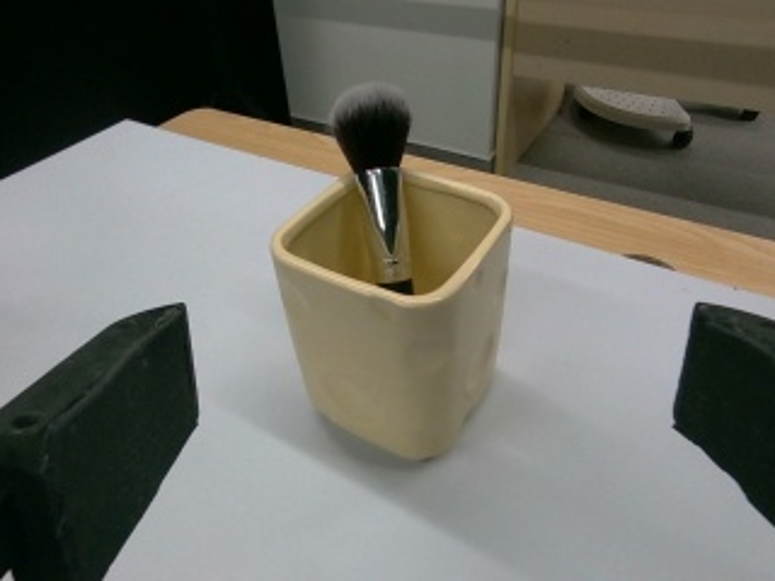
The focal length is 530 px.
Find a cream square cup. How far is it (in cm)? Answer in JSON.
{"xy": [395, 349], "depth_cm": 19.3}
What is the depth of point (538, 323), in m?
0.317
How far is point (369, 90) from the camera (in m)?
0.225
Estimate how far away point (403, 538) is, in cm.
22.7
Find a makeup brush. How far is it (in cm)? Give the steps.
Location: (369, 114)
Edges: (371, 83), (373, 257)
Apparent span = √((373 - 371)² + (257 - 83)²) = 174 px
True span ≈ 7.5 cm
Depth = focal length · true span / apparent span = 530 · 7.5 / 174 = 22.8 cm
